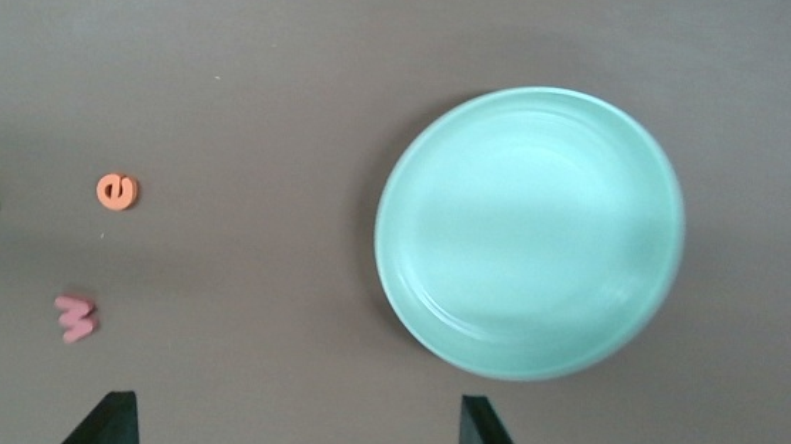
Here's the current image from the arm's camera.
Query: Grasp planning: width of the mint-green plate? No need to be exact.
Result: 20 centimetres.
